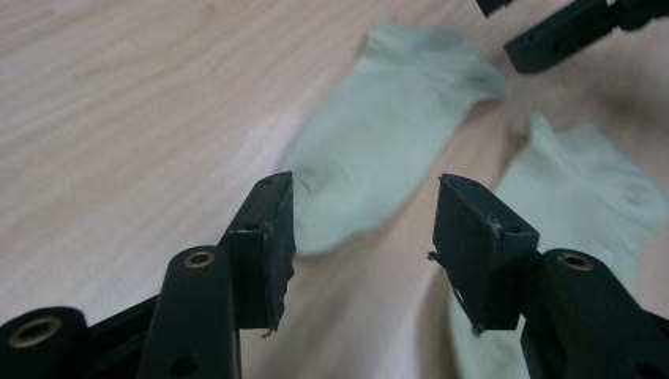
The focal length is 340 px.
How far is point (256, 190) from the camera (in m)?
0.10
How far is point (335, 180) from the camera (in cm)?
17.7
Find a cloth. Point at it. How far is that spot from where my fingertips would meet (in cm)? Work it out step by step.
Where the fingertips would meet: at (363, 212), depth ≈ 11.4 cm
Cloth: at (365, 147), depth ≈ 19.1 cm
Ahead = object depth − fingertip depth = 19.1 − 11.4 = 7.7 cm
Right of the fingertips ≈ 0.7 cm
Down from the fingertips ≈ -3.1 cm
Total distance = √(ahead² + right² + down²) = √(7.7² + 0.7² + (-3.1)²) = 8.3 cm
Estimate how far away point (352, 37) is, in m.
0.24
